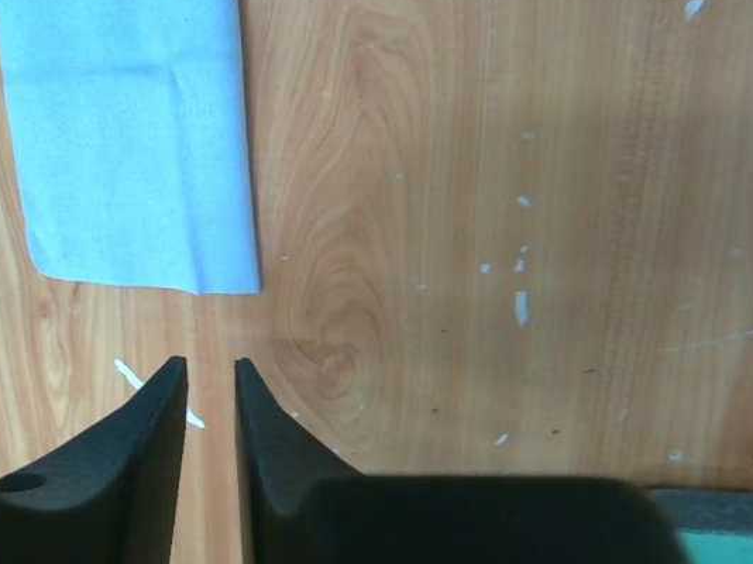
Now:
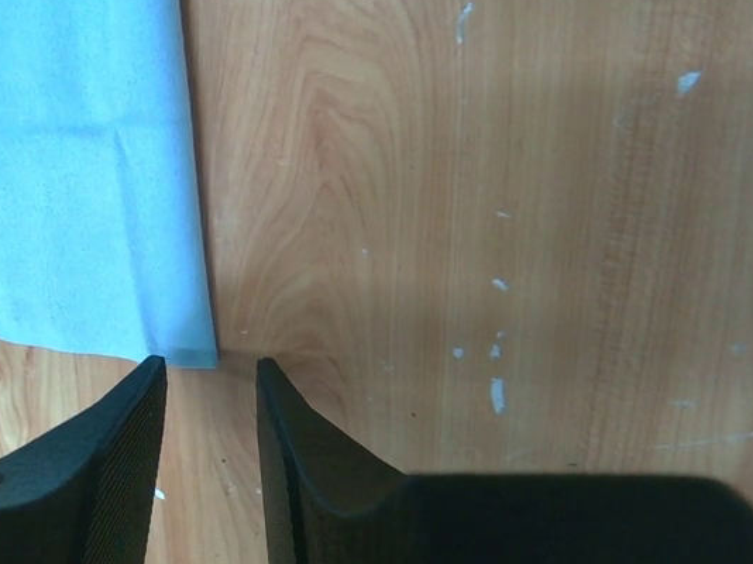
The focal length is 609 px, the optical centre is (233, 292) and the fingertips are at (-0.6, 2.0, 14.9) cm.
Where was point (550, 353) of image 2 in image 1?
[569, 265]
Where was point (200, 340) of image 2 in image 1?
[244, 267]
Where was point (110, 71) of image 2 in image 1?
[167, 10]
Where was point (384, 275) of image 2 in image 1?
[417, 198]
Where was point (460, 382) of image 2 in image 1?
[486, 297]
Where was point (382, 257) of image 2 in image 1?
[416, 180]
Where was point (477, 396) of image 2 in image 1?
[502, 310]
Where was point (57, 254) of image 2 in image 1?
[108, 189]
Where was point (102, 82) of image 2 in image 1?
[158, 21]
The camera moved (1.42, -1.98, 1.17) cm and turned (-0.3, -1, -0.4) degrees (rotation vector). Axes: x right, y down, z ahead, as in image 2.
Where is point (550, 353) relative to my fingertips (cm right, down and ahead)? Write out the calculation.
Same point in image 1: (569, 265)
Lens distortion: small
Without the rotation = (569, 265) rotated by (0.3, 1, 0.4) degrees = (583, 264)
Parallax in y = 264 - 353 = -89 px
Pixels from centre = 264 - 292 = -28 px
Depth = (focal length × move down - pixels from centre × move ahead) / parallax = (609 × (-1.98) - (-28) × 1.17) / (-89) = (-1205.82 - (-32.76)) / (-89) = -1173.06 / (-89) = 13.2 cm
Right of the camera = (x - centre x) × depth / focal length = (550 - 233) × 13.2 / 609 = 6.9 cm
Down from the camera = (y - centre y) × depth / focal length = (353 - 292) × 13.2 / 609 = 1.3 cm
Offset = (right, down, depth) - fingertips = (6.9, 1.3, 13.2) - (-0.6, 2.0, 14.9) = (7.5, -0.7, -1.7) cm
Between the fingers? no
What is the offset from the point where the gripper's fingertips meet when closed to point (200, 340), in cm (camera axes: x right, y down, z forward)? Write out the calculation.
Same point in image 1: (244, 267)
Lens distortion: small
Without the rotation = (244, 267) rotated by (0.3, 1, 0.4) degrees = (255, 264)
Parallax in y = 264 - 340 = -76 px
Pixels from centre = 264 - 292 = -28 px
Depth = (focal length × move down - pixels from centre × move ahead) / parallax = (609 × (-1.98) - (-28) × 1.17) / (-76) = (-1205.82 - (-32.76)) / (-76) = -1173.06 / (-76) = 15.4 cm
Right of the camera = (x - centre x) × depth / focal length = (200 - 233) × 15.4 / 609 = -0.8 cm
Down from the camera = (y - centre y) × depth / focal length = (340 - 292) × 15.4 / 609 = 1.2 cm
Offset = (right, down, depth) - fingertips = (-0.8, 1.2, 15.4) - (-0.6, 2.0, 14.9) = (-0.2, -0.8, 0.5) cm
Between the fingers? maybe
